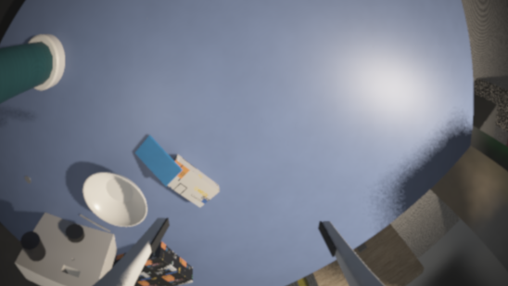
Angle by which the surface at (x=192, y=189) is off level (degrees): 0
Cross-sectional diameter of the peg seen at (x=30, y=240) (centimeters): 4.7
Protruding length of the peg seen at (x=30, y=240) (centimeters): 4.2
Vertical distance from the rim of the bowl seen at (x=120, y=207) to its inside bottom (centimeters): 3.3
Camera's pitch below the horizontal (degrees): 61
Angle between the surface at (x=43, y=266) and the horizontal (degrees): 90
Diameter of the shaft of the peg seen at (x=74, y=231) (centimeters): 4.5
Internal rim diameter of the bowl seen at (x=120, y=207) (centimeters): 12.0
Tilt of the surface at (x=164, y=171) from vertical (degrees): 71
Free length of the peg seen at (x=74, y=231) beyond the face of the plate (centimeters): 1.4
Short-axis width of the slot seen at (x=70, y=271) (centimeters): 1.6
